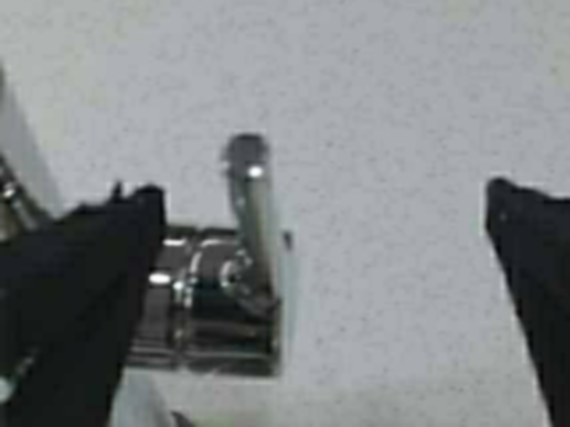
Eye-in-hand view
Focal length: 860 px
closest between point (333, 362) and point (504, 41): Point (333, 362)
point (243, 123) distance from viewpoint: 48 cm
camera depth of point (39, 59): 52 cm
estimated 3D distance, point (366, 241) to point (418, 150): 7 cm
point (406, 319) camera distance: 42 cm
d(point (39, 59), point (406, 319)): 27 cm
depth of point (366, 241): 44 cm
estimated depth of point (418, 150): 47 cm
